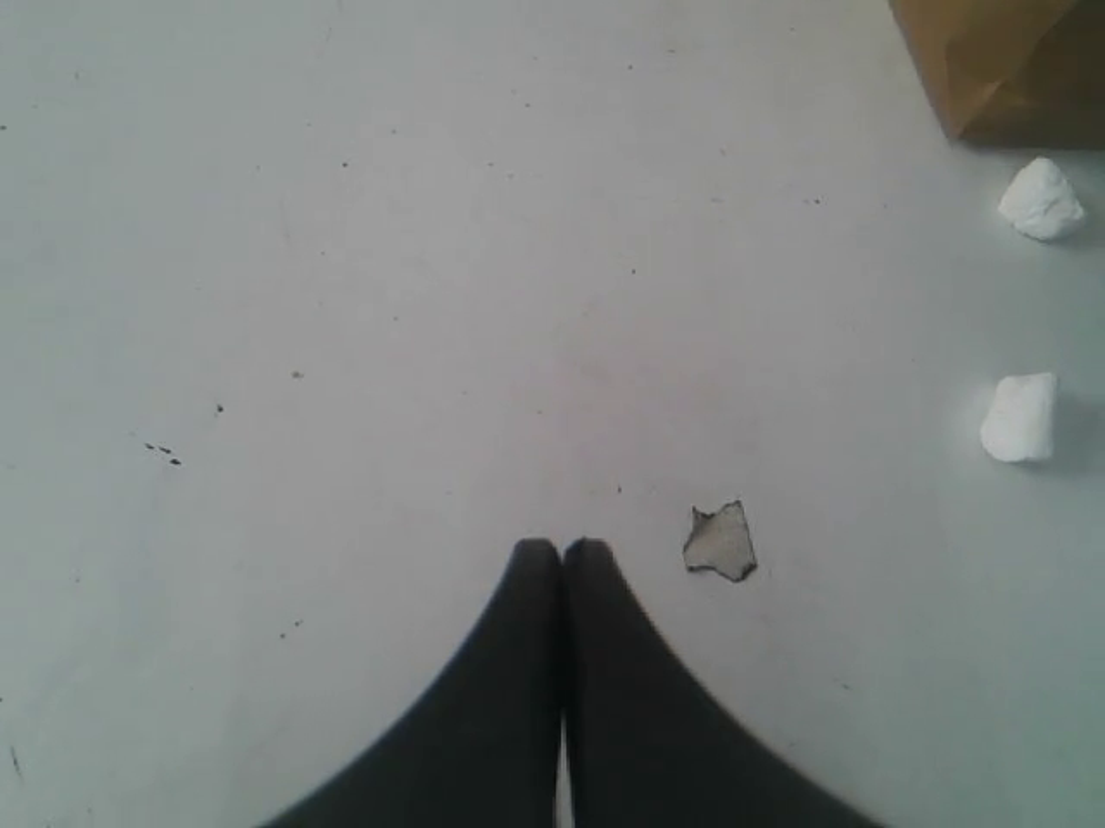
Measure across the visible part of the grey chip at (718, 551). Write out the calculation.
Actual size ~ 1.7 cm
Opposite edges: (713, 512), (722, 577)
Size in pixels = sqrt((722 - 713)**2 + (577 - 512)**2) = 66 px
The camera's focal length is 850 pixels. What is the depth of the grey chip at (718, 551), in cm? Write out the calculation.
Depth = focal length * actual size / size in pixels = 850 * 1.7 / 66 = 21.9 cm
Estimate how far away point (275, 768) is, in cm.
17.7
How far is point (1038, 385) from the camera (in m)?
0.252
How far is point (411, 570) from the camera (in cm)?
20.1
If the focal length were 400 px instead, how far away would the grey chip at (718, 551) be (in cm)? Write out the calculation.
Depth = focal length * actual size / size in pixels = 400 * 1.7 / 66 = 10.3 cm
